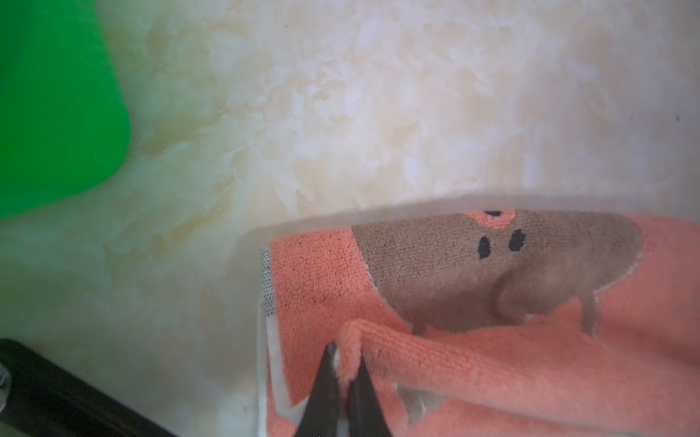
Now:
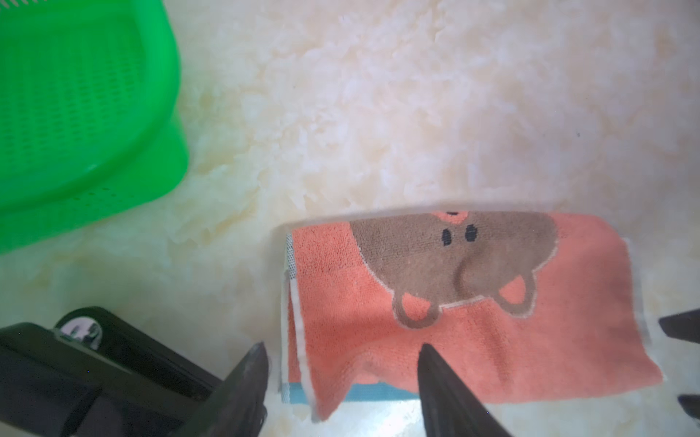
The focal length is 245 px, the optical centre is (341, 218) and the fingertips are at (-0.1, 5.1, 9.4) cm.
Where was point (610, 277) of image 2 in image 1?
out of view
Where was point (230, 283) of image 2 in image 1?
[192, 312]
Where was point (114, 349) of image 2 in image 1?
[30, 405]
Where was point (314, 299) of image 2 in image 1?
[303, 345]
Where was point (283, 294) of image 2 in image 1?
[260, 334]
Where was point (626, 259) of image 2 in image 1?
out of view
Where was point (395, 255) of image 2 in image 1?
[415, 275]
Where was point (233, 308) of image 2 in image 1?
[197, 347]
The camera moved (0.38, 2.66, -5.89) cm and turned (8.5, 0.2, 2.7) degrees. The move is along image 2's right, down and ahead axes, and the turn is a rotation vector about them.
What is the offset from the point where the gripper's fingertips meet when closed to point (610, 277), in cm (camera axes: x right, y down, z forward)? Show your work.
Match in image 1: out of view, so can't triangulate
Depth by eye ≈ 18.0 cm
Right of the camera ≈ 19.9 cm
Down from the camera ≈ 4.1 cm
From the fingertips = (right, down, depth) - fingertips = (19.9, 4.1, 18.0) - (-0.1, 5.1, 9.4) = (20.0, -1.0, 8.6) cm
Between the fingers? no
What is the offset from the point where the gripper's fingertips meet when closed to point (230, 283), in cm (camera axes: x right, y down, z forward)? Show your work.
Match in image 1: (192, 312)
Lens distortion: small
Without the rotation = (192, 312) rotated by (-8.5, -0.2, -2.7) degrees = (185, 365)
Shift in y = 365 - 283 = 82 px
Pixels from centre = 365 - 218 = 147 px
Depth = (focal length · move down - pixels from centre · move ahead) / shift = (245 · 2.66 - 147 · (-5.89)) / 82 = (651.7 - (-865.83)) / 82 = 1517.53 / 82 = 18.5 cm
Right of the camera ≈ -8.4 cm
Down from the camera ≈ 4.6 cm
From the fingertips = (right, down, depth) - fingertips = (-8.4, 4.6, 18.5) - (-0.1, 5.1, 9.4) = (-8.3, -0.5, 9.1) cm
Between the fingers? no
